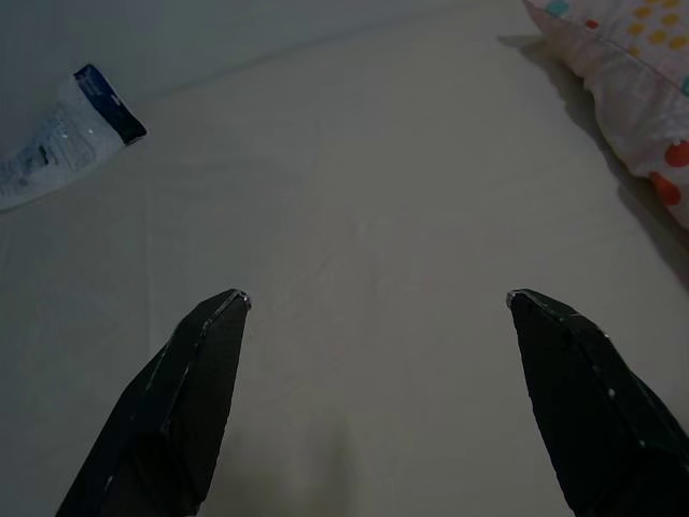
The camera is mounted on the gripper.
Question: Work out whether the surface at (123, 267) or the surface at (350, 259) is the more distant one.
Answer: The surface at (123, 267) is farther.

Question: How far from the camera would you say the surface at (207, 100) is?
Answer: I'd say 77.8 cm.

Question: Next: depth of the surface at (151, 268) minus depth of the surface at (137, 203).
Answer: Roughly -9.9 cm.

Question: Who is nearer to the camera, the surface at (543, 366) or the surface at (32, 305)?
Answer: It looks like the surface at (543, 366) is nearer.

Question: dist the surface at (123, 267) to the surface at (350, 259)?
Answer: approx 29.2 cm

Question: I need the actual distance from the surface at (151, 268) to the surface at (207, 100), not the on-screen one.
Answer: About 39.1 cm apart.

